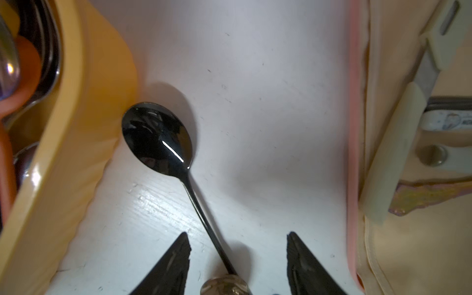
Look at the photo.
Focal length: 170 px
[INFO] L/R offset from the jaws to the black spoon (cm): left: 5.3
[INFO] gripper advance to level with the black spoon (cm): 3.7
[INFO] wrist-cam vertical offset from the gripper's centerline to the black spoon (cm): up: 4.8
